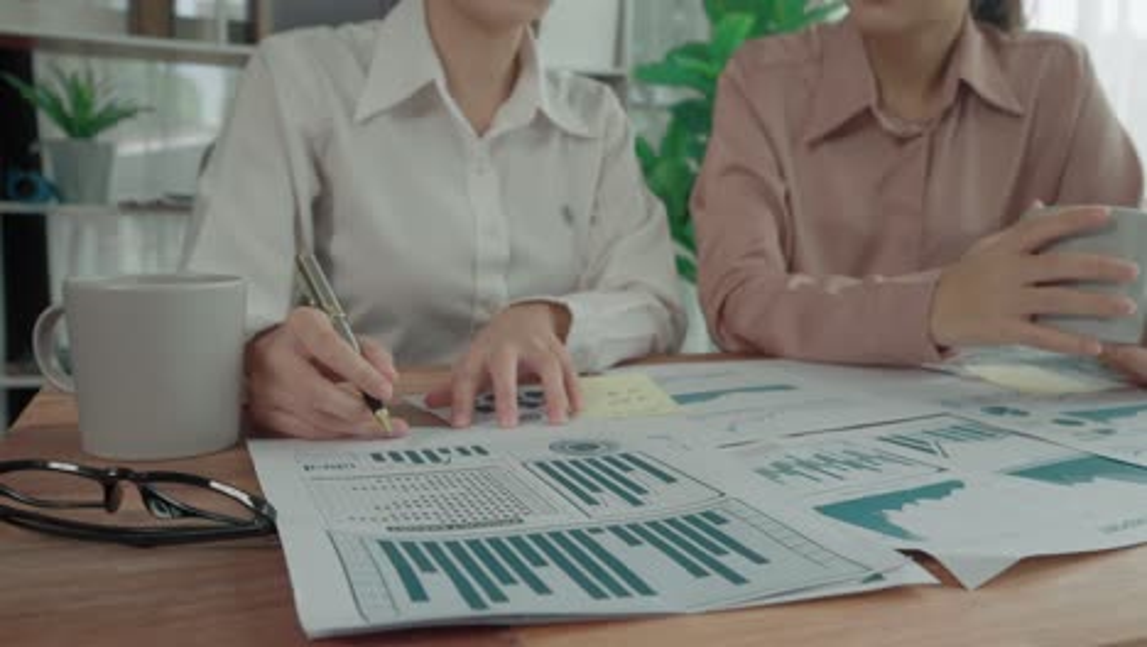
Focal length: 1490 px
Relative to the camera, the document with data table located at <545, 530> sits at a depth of 64.8 cm.
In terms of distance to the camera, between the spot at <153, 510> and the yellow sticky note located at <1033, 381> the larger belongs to the yellow sticky note located at <1033, 381>.
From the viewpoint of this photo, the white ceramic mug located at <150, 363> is 75.3 cm away.
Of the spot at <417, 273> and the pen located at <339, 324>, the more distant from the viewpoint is the spot at <417, 273>.
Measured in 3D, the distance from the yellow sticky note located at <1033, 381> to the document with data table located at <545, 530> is 45.2 cm.
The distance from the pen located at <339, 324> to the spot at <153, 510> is 19.2 cm.
